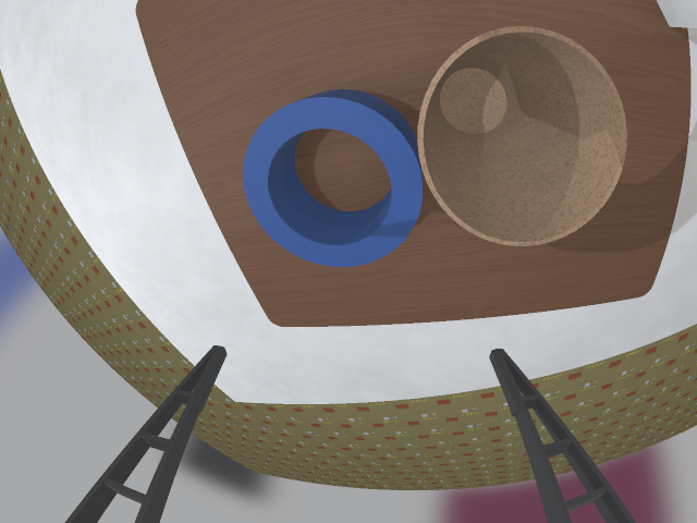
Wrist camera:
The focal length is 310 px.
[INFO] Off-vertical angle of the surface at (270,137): 90°
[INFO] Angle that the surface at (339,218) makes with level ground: 90°
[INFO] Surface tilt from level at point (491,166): 83°
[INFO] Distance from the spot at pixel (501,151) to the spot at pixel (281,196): 14.2 centimetres
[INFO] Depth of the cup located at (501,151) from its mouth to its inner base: 11.1 centimetres
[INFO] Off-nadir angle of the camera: 39°
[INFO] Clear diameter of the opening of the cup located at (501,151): 7.2 centimetres
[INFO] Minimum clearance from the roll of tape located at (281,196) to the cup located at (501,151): 1.5 centimetres
